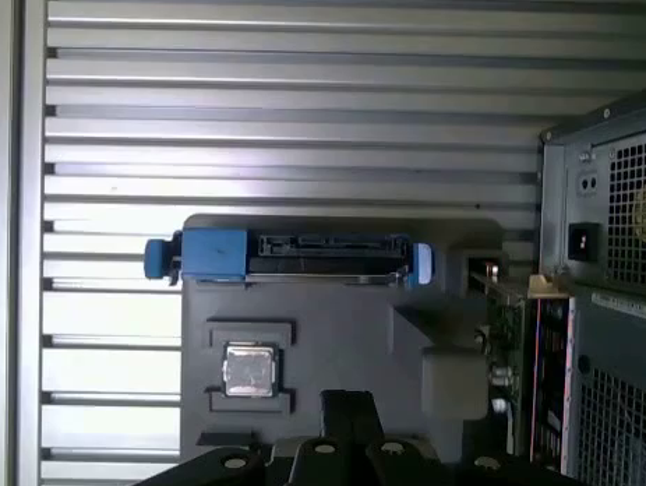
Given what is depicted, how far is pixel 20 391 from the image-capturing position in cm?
37.4

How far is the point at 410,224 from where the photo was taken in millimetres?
377

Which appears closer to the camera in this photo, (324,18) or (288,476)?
(288,476)

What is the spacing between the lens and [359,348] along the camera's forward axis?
0.374 metres

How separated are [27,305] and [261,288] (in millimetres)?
163

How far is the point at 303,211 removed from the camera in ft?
1.240

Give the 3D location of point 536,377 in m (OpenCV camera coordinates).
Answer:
(0.143, 0.090, 0.372)

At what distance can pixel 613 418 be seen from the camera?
0.287 meters

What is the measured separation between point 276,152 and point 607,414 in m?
0.251

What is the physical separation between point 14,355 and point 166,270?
228mm

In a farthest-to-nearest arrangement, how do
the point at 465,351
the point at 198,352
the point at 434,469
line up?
the point at 198,352
the point at 465,351
the point at 434,469

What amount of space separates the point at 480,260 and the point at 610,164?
0.091 m

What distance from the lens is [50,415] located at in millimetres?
375

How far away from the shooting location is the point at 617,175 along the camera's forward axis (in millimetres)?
312

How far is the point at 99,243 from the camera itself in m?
0.374

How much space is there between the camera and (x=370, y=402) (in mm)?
151

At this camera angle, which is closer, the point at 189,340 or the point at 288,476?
the point at 288,476

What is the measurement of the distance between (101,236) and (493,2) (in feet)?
1.032

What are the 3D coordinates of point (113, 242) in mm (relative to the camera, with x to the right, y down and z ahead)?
(-144, 0, 374)

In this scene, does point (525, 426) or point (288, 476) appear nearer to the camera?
point (288, 476)

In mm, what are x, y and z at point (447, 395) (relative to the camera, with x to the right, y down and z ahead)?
(53, 66, 239)

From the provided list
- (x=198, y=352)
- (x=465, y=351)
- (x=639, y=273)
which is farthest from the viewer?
(x=198, y=352)

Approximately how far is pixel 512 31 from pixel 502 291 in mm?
192
